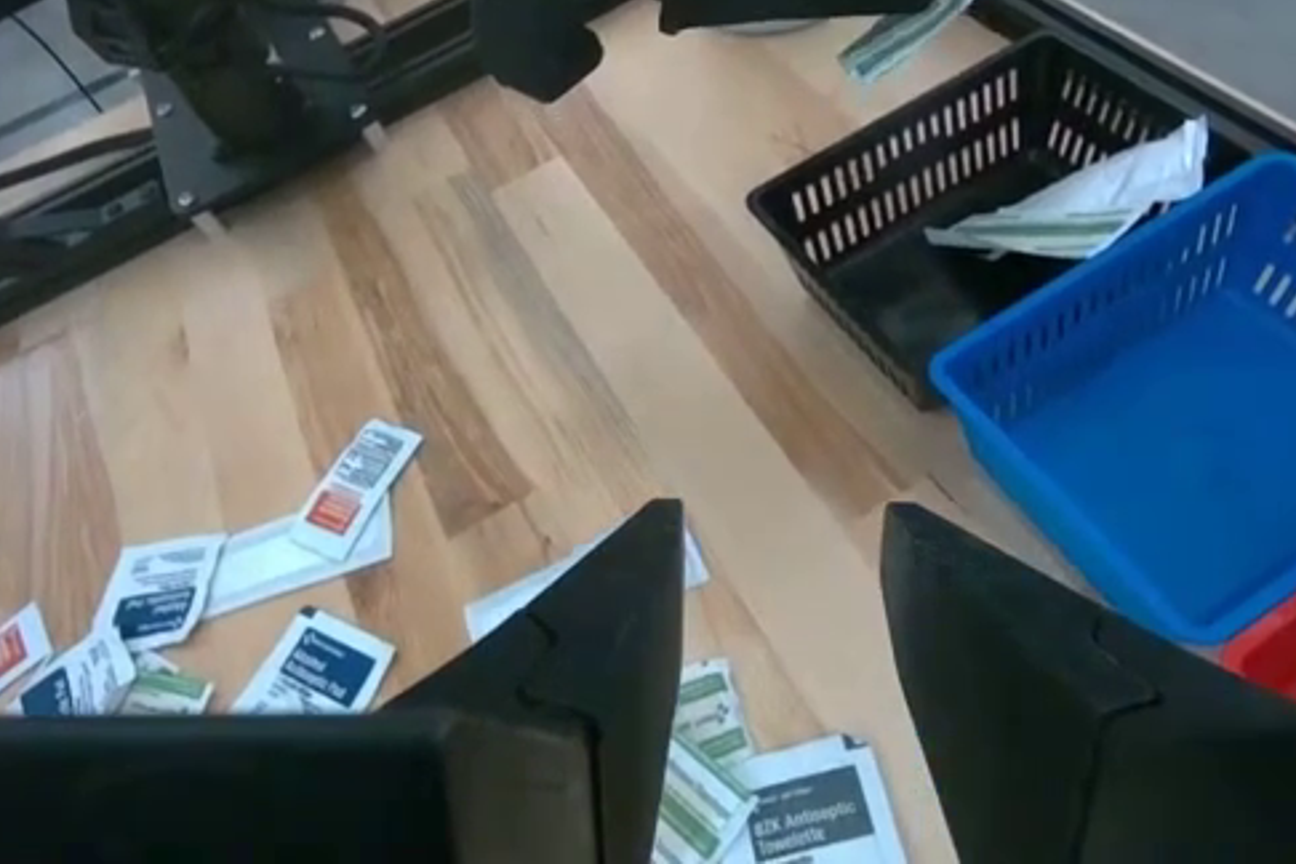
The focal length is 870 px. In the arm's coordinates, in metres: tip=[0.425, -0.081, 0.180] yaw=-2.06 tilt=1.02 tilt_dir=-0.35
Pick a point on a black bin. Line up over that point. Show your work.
Black bin: pixel (1041, 113)
Spot straight below the gripper: (875, 818)
Offset right in the picture ≈ 0.107 m
Offset up in the picture ≈ 0.274 m
Picture right, in the arm's axes = (cos(yaw), sin(yaw)) = (cos(-2.06), sin(-2.06)) = (-0.470, -0.883)
Picture up, in the arm's axes = (-sin(yaw), cos(yaw)) = (0.883, -0.470)
Move = offset right · picture right + offset up · picture up = 0.107 · (-0.470, -0.883) + 0.274 · (0.883, -0.470) = (0.192, -0.223) m
Target = tip + move = (0.425, -0.081) + (0.192, -0.223) = (0.617, -0.304) m
Length of the move = √(0.192² + (-0.223)²) = 0.294 m
Lined up already (within 0.02 m)? 0.294 ≥ 0.02, so no
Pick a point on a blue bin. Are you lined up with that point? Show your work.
Blue bin: pixel (1225, 398)
Spot straight below the gripper: (875, 818)
Offset right in the picture ≈ 0.140 m
Offset up in the picture ≈ 0.131 m
Picture right, in the arm's axes = (cos(yaw), sin(yaw)) = (cos(-2.06), sin(-2.06)) = (-0.470, -0.883)
Picture up, in the arm's axes = (-sin(yaw), cos(yaw)) = (0.883, -0.470)
Move = offset right · picture right + offset up · picture up = 0.140 · (-0.470, -0.883) + 0.131 · (0.883, -0.470) = (0.050, -0.185) m
Target = tip + move = (0.425, -0.081) + (0.050, -0.185) = (0.475, -0.266) m
Length of the move = √(0.050² + (-0.185)²) = 0.192 m
Lined up (within 0.02 m)? 0.192 ≥ 0.02, so no
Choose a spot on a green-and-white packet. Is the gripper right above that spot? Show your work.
Green-and-white packet: pixel (710, 729)
Spot straight below the gripper: (875, 818)
Offset right in the picture ≈ -0.050 m
Offset up in the picture ≈ 0.029 m
Picture right, in the arm's axes = (cos(yaw), sin(yaw)) = (cos(-2.06), sin(-2.06)) = (-0.470, -0.883)
Picture up, in the arm's axes = (-sin(yaw), cos(yaw)) = (0.883, -0.470)
Move = offset right · picture right + offset up · picture up = -0.050 · (-0.470, -0.883) + 0.029 · (0.883, -0.470) = (0.049, 0.031) m
Target = tip + move = (0.425, -0.081) + (0.049, 0.031) = (0.474, -0.050) m
Length of the move = √(0.049² + 0.031²) = 0.058 m
Lined up (within 0.02 m)? 0.058 ≥ 0.02, so no
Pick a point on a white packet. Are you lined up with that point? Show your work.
White packet: pixel (12, 649)
Spot straight below the gripper: (875, 818)
Offset right in the picture ≈ -0.347 m
Offset up in the picture ≈ 0.075 m
Picture right, in the arm's axes = (cos(yaw), sin(yaw)) = (cos(-2.06), sin(-2.06)) = (-0.470, -0.883)
Picture up, in the arm's axes = (-sin(yaw), cos(yaw)) = (0.883, -0.470)
Move = offset right · picture right + offset up · picture up = -0.347 · (-0.470, -0.883) + 0.075 · (0.883, -0.470) = (0.229, 0.271) m
Target = tip + move = (0.425, -0.081) + (0.229, 0.271) = (0.654, 0.190) m
Length of the move = √(0.229² + 0.271²) = 0.355 m
Lined up (within 0.02 m)? 0.355 ≥ 0.02, so no
